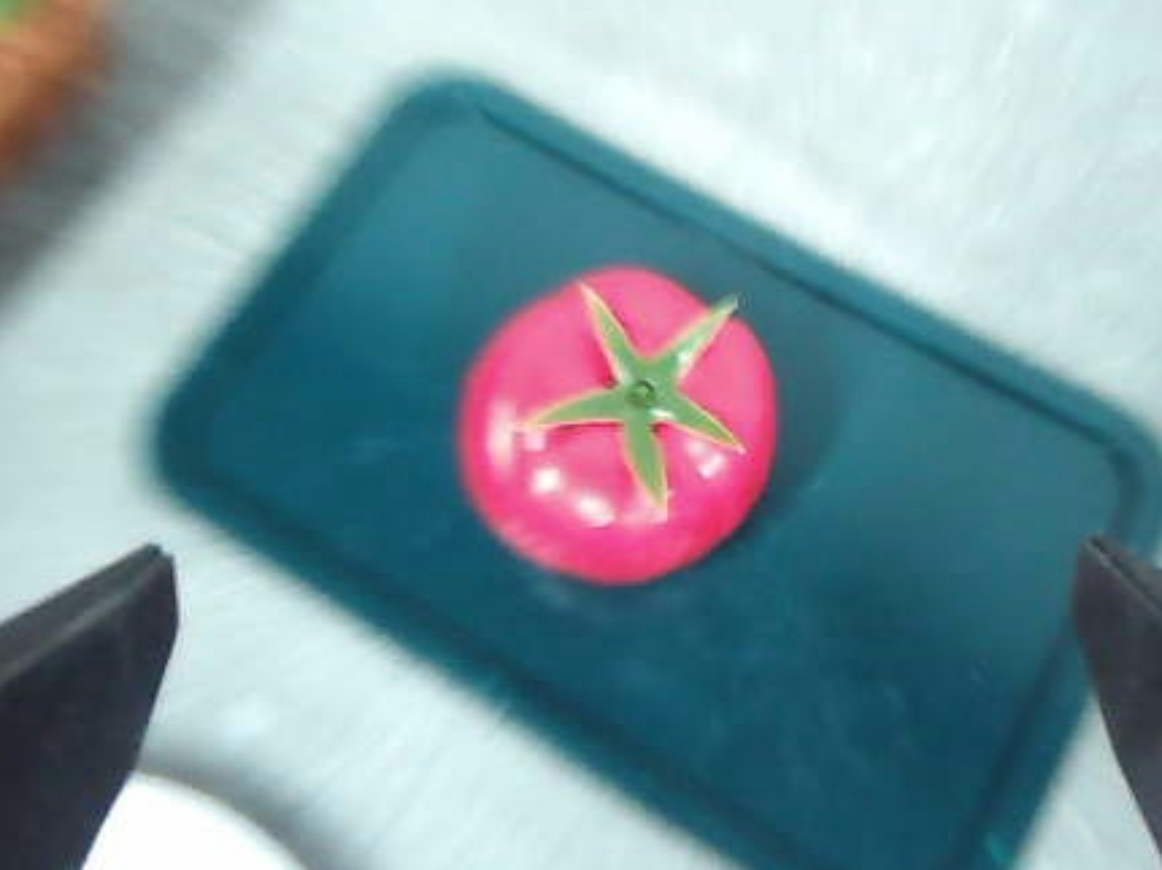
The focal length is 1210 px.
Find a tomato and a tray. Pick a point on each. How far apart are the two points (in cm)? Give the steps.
Tomato: at (617, 436), depth ≈ 29.3 cm
Tray: at (925, 722), depth ≈ 32.6 cm
Difference in the image plane ≈ 11.5 cm
Depth difference = 32.6 − 29.3 = 3.3 cm
Straight-line distance = √(difference in the image plane² + depth difference²) = √(11.5² + 3.3²) = 12.0 cm
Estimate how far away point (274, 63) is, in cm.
41.9
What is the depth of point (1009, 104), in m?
0.405
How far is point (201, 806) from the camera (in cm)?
31.2
